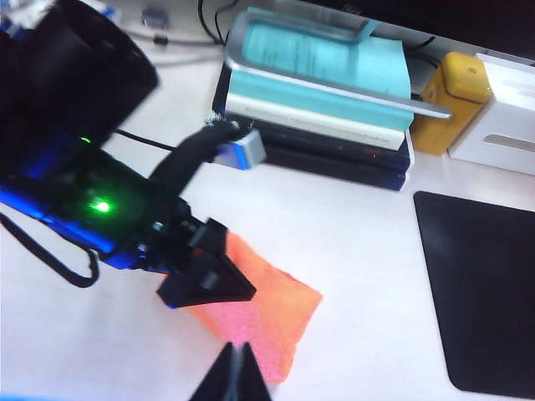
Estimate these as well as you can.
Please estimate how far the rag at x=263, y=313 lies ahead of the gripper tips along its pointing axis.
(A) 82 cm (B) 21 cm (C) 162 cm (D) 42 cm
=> B
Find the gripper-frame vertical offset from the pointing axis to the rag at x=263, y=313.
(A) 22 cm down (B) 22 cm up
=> A
